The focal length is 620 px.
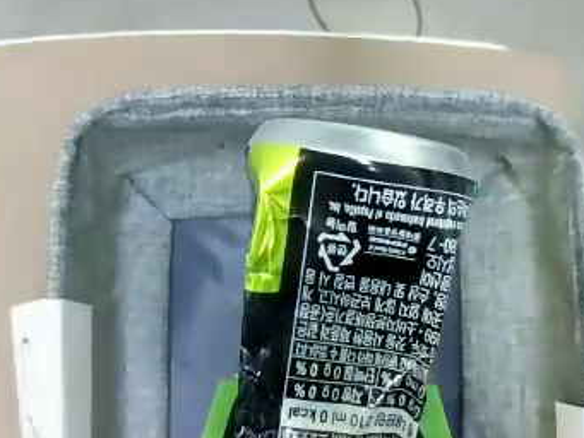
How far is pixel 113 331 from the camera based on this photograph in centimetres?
29.5

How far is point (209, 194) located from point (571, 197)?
183 mm

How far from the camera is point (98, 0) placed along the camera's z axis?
131.2 cm

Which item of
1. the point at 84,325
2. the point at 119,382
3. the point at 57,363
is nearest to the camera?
the point at 57,363

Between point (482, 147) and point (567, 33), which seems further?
point (567, 33)

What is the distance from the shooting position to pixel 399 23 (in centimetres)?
130.2

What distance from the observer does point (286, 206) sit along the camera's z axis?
116 mm

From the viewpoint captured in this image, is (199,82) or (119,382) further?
(199,82)

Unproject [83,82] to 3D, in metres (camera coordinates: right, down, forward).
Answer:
(-0.128, -0.086, 0.365)

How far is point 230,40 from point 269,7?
3.277 feet

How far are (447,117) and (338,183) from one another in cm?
16.7

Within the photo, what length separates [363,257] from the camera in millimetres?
115

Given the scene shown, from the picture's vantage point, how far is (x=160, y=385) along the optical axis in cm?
31.3

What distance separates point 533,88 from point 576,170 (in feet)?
0.446

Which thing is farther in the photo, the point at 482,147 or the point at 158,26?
the point at 158,26

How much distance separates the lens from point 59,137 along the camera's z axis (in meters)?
0.356

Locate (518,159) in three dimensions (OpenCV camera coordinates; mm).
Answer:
(114, -31, 300)

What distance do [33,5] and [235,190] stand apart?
4.047 feet

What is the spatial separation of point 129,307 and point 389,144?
0.226 meters

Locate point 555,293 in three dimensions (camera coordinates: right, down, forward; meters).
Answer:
(0.123, 0.033, 0.272)

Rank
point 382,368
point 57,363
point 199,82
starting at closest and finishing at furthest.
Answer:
point 382,368 < point 57,363 < point 199,82

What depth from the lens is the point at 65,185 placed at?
0.240m

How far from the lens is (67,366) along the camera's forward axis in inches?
9.25
